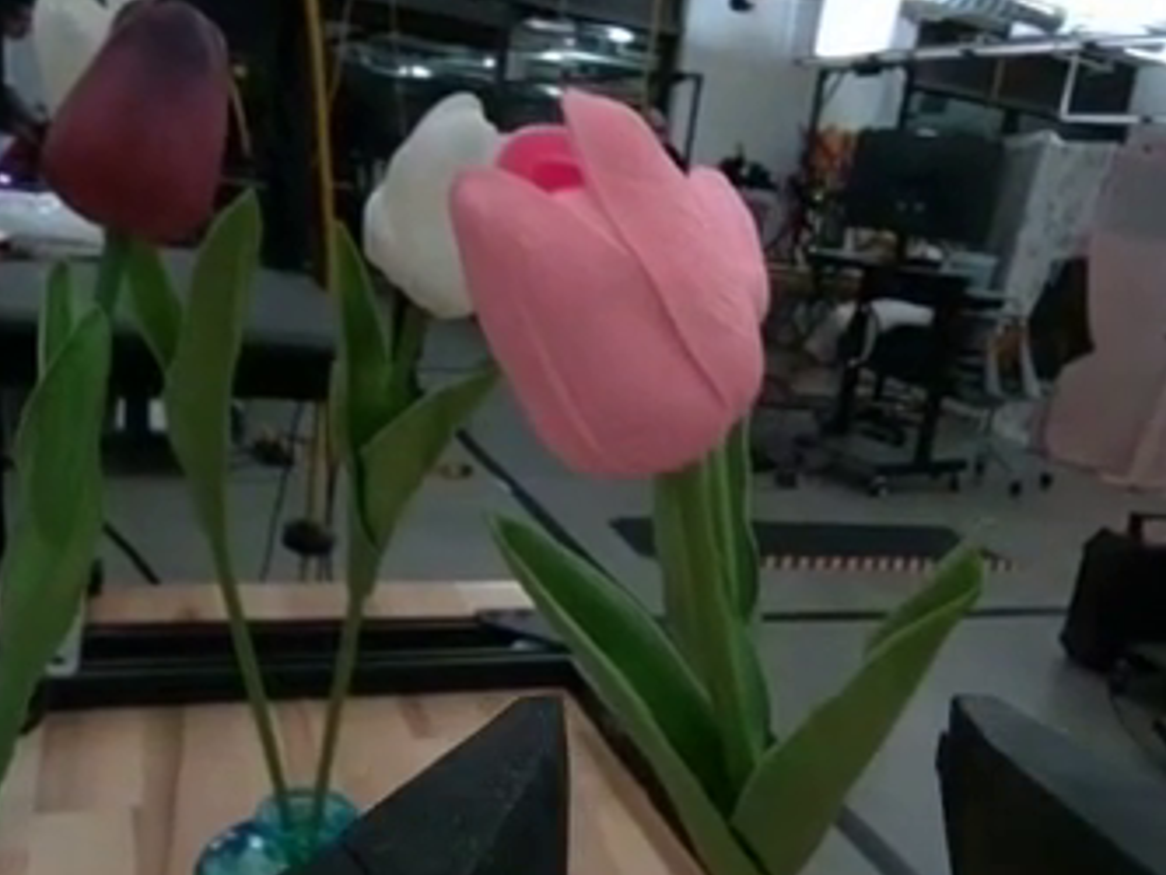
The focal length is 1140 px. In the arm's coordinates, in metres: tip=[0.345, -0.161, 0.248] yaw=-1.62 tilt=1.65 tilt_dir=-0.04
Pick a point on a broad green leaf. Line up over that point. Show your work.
Broad green leaf: pixel (642, 684)
Where the gripper would land: below the image
Error right in the image ≈ -0.010 m
Error up in the image ≈ 0.073 m
Image right, in the arm's axes = (cos(yaw), sin(yaw)) = (cos(-1.62), sin(-1.62)) = (-0.049, -0.999)
Image up, in the arm's axes = (-sin(yaw), cos(yaw)) = (0.999, -0.049)
Move = error right · image right + error up · image up = -0.010 · (-0.049, -0.999) + 0.073 · (0.999, -0.049) = (0.073, 0.006) m
New position = tip + move = (0.345, -0.161) + (0.073, 0.006) = (0.418, -0.155) m
Length of the move = √(0.073² + 0.006²) = 0.073 m
Already lined up (within 0.02 m)? 0.073 ≥ 0.02, so no
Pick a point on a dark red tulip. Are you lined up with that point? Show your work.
Dark red tulip: pixel (138, 127)
Where the gripper would land: below the image
Error right in the image ≈ -0.117 m
Error up in the image ≈ 0.126 m
Image right, in the arm's axes = (cos(yaw), sin(yaw)) = (cos(-1.62), sin(-1.62)) = (-0.049, -0.999)
Image up, in the arm's axes = (-sin(yaw), cos(yaw)) = (0.999, -0.049)
Move = error right · image right + error up · image up = -0.117 · (-0.049, -0.999) + 0.126 · (0.999, -0.049) = (0.132, 0.111) m
New position = tip + move = (0.345, -0.161) + (0.132, 0.111) = (0.477, -0.050) m
Length of the move = √(0.132² + 0.111²) = 0.172 m
Lined up (within 0.02 m)? 0.172 ≥ 0.02, so no
